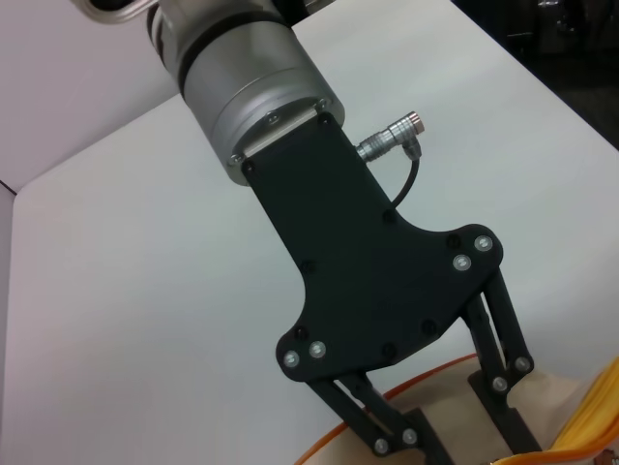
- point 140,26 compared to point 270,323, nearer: Point 270,323
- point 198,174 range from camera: 67 centimeters
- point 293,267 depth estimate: 53 centimeters
